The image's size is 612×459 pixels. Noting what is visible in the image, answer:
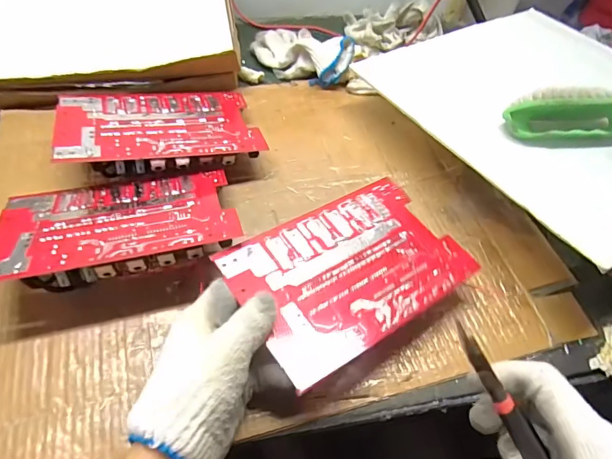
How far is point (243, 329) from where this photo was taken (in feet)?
0.916

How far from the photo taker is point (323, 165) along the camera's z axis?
18.99 inches

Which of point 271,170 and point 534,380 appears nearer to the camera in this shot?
point 534,380

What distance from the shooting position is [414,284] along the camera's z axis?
1.160 ft

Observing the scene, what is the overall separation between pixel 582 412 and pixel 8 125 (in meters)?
0.589

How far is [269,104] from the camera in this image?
53.5 cm

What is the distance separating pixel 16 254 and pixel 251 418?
22.1 cm

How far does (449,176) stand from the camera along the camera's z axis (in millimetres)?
488

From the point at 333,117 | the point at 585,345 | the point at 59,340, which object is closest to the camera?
the point at 59,340

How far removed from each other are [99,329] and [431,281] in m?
0.282

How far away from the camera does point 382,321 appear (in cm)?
32.9

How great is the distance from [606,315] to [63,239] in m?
0.493

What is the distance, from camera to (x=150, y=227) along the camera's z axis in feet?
1.169

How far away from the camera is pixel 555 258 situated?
42.8 cm

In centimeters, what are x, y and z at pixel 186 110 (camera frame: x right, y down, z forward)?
(-13.3, -13.3, 47.2)

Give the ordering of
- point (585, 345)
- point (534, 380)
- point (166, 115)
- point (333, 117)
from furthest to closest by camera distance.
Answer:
point (333, 117)
point (166, 115)
point (585, 345)
point (534, 380)

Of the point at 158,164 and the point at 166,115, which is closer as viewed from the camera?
the point at 158,164

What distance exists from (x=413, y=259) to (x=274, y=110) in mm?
270

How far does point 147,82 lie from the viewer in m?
0.501

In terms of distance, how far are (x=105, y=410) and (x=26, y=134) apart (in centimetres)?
33.0

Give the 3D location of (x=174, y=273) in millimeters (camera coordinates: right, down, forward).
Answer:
(-117, 39, 375)

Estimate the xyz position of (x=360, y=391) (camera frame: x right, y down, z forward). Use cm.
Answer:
(4.3, 13.0, 34.1)
